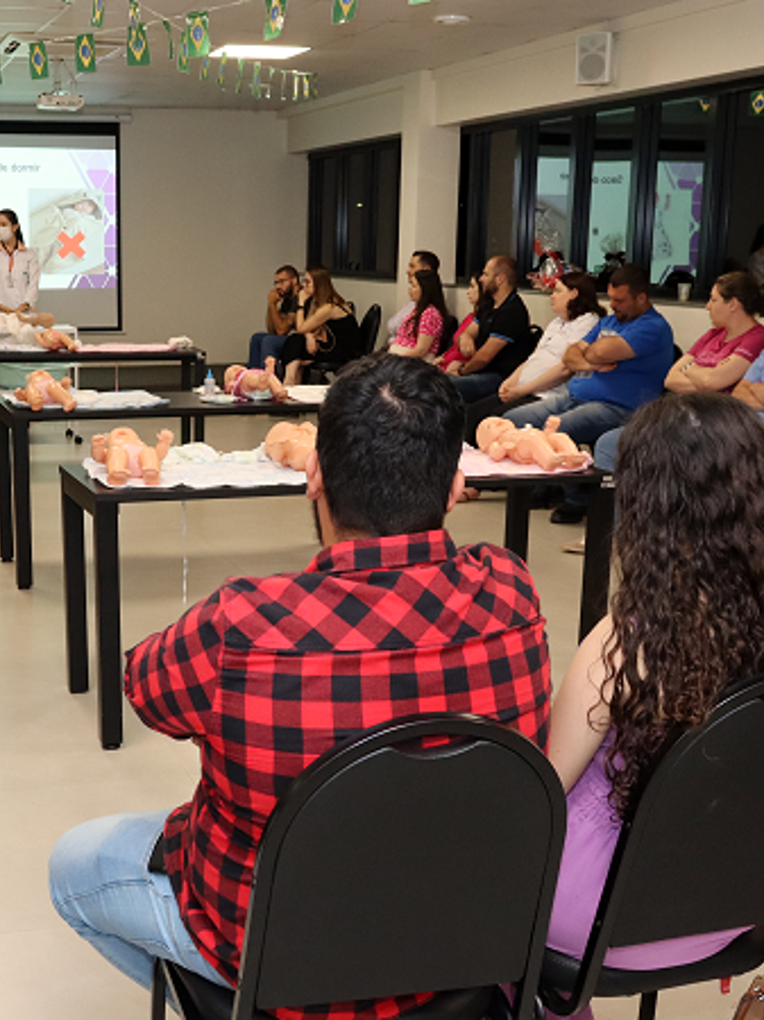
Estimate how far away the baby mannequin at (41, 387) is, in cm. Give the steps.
Edge pixels: (14, 395), (72, 395)
True span ≈ 23.0 cm
Apparent span = 72 - 14 = 58 px
Focal length ≈ 1280 px
Depth = focal length × true span / apparent span = 1280 × 23.0 / 58 = 507.6 cm
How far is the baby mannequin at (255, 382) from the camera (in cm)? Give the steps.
Edge pixels: (223, 387), (287, 392)
True span ≈ 27.0 cm
Apparent span = √((287 - 223)² + (392 - 387)²) = 64 px
Depth = focal length × true span / apparent span = 1280 × 27.0 / 64 = 540.0 cm
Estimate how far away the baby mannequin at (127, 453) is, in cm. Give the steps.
Edge pixels: (91, 444), (172, 444)
True span ≈ 22.7 cm
Apparent span = 172 - 91 = 81 px
Depth = focal length × true span / apparent span = 1280 × 22.7 / 81 = 358.7 cm
